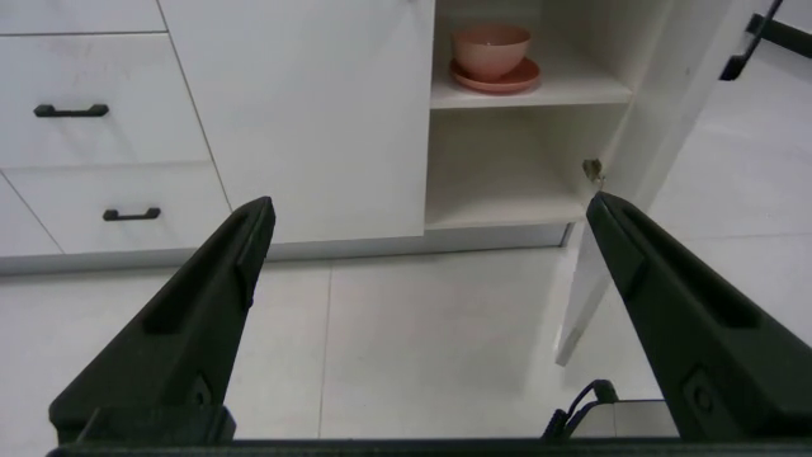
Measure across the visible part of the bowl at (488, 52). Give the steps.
Real size ~ 12.6 cm
Opposite edges: (453, 52), (525, 52)
Size in the image = 525 - 453 = 72 px
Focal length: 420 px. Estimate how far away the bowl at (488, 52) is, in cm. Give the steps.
Depth = focal length * real size / size in the image = 420 * 12.6 / 72 = 73.5 cm
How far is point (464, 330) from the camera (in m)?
0.85
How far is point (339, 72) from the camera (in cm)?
65.6
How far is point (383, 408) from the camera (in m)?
0.74
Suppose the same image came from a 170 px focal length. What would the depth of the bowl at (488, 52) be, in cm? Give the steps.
Depth = focal length * real size / size in the image = 170 * 12.6 / 72 = 29.8 cm
